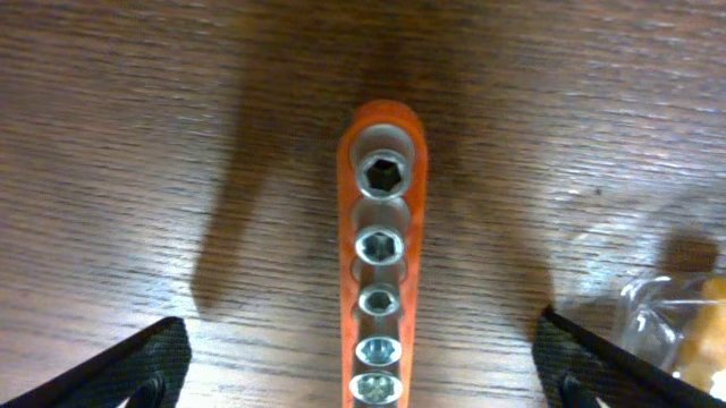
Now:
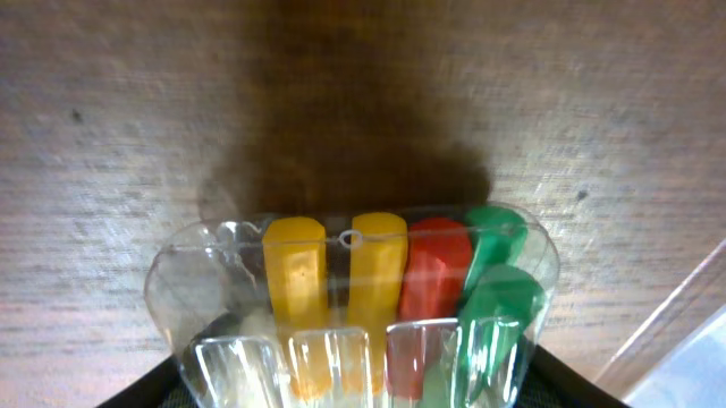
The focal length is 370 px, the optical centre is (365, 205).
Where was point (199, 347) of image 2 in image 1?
moved
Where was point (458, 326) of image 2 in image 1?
out of view
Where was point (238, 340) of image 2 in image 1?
moved
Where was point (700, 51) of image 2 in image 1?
out of view
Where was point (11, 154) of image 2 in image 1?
[525, 216]
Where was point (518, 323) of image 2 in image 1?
moved
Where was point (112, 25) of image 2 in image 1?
[681, 128]
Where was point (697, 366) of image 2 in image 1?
out of view
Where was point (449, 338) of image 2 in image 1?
out of view
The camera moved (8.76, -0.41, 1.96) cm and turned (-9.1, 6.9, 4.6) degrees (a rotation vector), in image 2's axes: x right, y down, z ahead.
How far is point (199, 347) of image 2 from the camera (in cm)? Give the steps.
Match in image 1: it moved, so can't triangulate
Depth by eye ≈ 6.1 cm
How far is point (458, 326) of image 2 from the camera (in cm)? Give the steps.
Match in image 1: out of view, so can't triangulate
Depth by eye ≈ 6.1 cm
